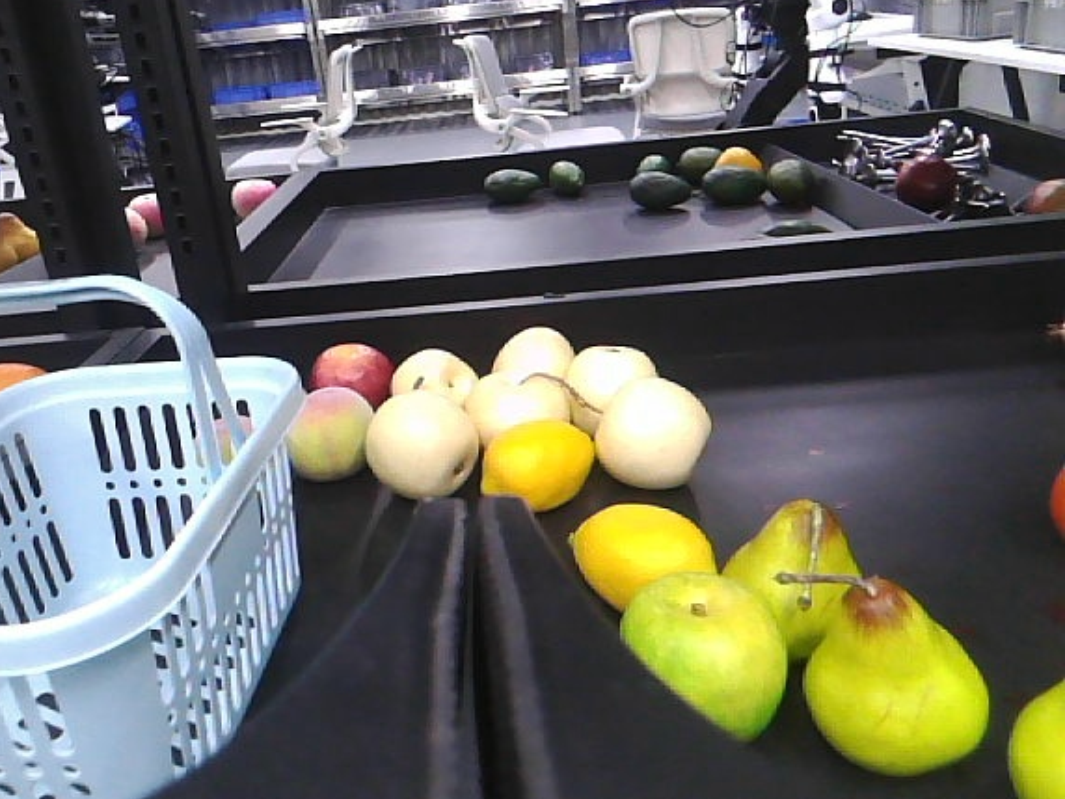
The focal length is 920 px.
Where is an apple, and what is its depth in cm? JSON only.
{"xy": [421, 438], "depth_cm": 66.7}
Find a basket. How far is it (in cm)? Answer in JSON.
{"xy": [86, 578], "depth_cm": 62.3}
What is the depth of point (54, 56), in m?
0.903
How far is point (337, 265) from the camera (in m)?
1.329
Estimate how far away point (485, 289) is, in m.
1.001
